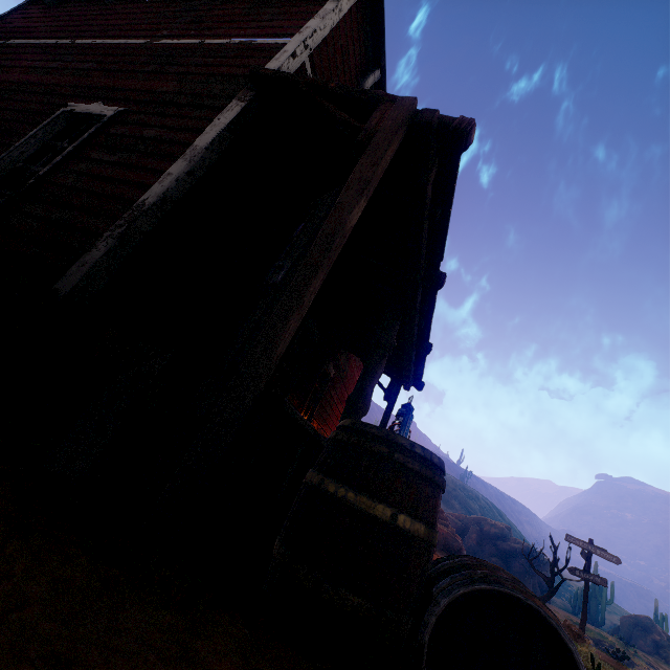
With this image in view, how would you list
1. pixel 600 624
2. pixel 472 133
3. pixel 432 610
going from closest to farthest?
1. pixel 432 610
2. pixel 472 133
3. pixel 600 624

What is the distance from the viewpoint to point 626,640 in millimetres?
31953

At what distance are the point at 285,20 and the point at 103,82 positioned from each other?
2567 millimetres

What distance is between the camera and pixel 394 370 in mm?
8094

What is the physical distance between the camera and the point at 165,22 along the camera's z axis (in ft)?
17.2

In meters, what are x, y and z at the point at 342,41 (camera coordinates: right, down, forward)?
(0.11, -4.27, 4.88)

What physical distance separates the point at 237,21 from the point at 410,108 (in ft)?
12.7

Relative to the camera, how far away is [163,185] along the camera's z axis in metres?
3.01

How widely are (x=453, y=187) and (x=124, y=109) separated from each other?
3862 millimetres

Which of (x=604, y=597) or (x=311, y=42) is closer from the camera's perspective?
(x=311, y=42)

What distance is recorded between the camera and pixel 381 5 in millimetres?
5121

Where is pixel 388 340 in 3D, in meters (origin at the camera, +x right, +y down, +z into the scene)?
(0.84, 0.09, 5.21)

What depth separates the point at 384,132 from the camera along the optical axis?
2.62m

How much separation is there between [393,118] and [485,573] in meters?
3.05

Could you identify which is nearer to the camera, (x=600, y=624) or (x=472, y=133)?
(x=472, y=133)

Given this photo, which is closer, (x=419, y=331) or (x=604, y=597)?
(x=419, y=331)

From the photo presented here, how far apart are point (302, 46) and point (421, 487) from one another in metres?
4.96

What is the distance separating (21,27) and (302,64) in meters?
6.68

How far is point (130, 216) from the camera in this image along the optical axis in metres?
2.86

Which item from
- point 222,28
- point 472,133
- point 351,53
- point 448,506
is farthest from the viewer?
point 448,506

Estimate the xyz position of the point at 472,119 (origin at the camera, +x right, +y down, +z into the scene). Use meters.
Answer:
(1.12, -1.75, 2.72)

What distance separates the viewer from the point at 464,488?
2386 inches

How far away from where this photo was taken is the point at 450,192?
11.3ft
